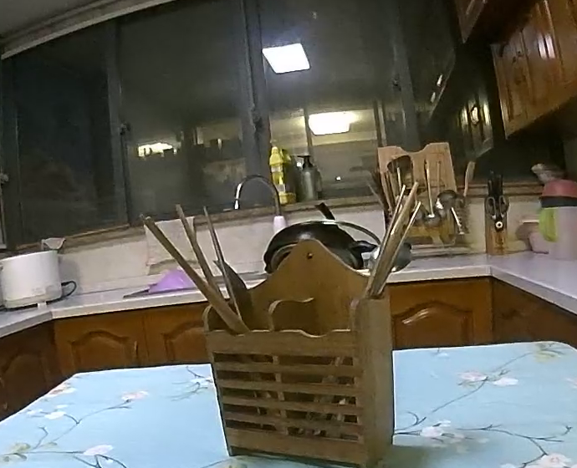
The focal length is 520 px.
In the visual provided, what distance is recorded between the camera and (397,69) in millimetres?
2175

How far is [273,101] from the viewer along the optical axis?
225.1cm

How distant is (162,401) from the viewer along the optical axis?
0.626m

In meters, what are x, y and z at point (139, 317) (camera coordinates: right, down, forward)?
(-0.470, 0.252, 1.565)

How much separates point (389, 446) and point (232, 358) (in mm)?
155

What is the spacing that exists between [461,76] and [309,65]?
0.663 m

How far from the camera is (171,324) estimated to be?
1549mm

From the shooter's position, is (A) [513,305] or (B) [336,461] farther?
(A) [513,305]

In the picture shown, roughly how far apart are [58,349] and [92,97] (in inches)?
52.01

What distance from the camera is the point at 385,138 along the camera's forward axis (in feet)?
7.140

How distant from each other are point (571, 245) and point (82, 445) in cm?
144.5

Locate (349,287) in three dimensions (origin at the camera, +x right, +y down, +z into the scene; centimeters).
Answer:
(5.2, 4.5, 44.2)

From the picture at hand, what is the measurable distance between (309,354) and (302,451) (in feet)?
0.287

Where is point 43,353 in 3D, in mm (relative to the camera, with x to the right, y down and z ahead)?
(-824, 369, 1564)

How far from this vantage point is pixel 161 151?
7.619 feet

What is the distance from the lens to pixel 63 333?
5.292ft

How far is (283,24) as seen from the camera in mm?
2248

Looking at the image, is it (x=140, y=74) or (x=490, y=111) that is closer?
(x=490, y=111)

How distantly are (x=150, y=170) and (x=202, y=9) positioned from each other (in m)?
0.814

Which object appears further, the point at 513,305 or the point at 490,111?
the point at 490,111

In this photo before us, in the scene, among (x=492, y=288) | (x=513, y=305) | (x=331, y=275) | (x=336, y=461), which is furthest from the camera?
(x=492, y=288)

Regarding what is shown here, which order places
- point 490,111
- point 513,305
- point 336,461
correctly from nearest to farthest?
point 336,461 → point 513,305 → point 490,111

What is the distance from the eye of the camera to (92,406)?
632mm
